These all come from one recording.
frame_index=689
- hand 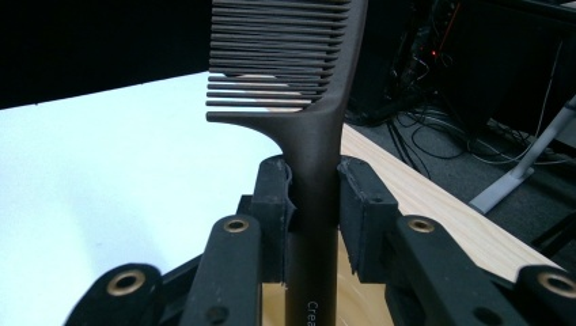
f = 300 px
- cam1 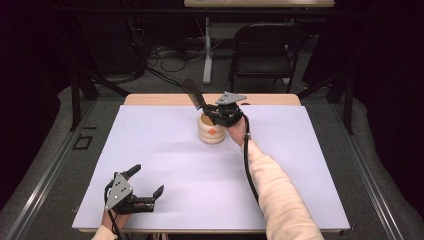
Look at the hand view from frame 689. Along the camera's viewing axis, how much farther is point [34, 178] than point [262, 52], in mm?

Around 189 mm, I think.

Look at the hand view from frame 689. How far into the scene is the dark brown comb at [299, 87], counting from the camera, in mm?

81 mm, roughly.

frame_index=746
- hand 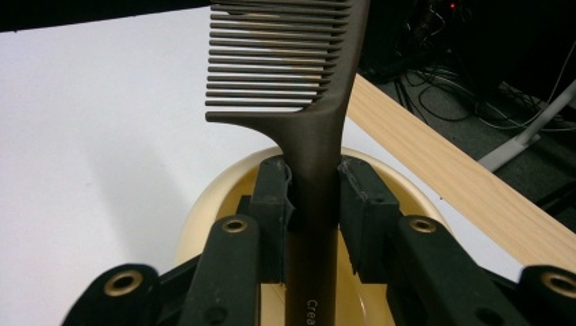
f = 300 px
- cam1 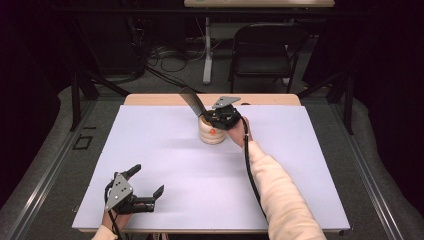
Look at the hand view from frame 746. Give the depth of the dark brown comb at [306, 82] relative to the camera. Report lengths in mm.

The dark brown comb at [306, 82] sits about 80 mm away.

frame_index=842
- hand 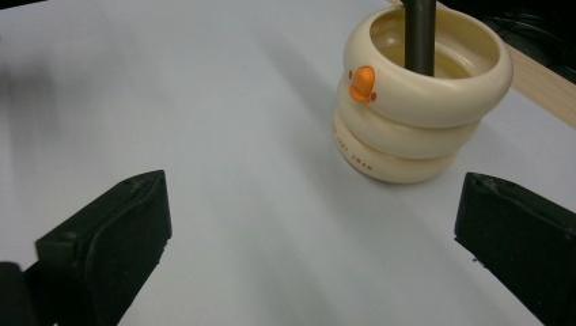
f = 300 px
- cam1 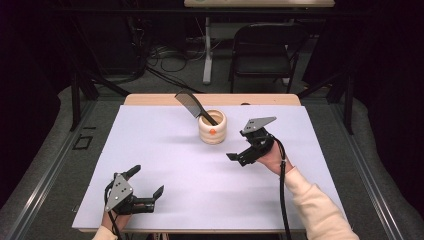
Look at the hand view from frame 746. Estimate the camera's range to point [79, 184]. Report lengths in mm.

Maybe 210 mm.

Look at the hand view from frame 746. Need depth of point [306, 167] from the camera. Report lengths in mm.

It's 85 mm away.

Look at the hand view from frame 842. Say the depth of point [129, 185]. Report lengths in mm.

It's 75 mm away.

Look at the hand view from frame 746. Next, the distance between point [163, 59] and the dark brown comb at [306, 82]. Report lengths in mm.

They're about 299 mm apart.

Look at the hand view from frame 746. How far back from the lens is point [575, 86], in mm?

Point [575, 86] sits about 1058 mm away.

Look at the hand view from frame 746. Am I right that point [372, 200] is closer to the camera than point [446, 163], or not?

yes

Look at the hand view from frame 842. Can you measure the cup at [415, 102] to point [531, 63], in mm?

My estimate is 305 mm.

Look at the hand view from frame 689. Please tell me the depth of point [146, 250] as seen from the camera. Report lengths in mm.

About 225 mm from the camera.

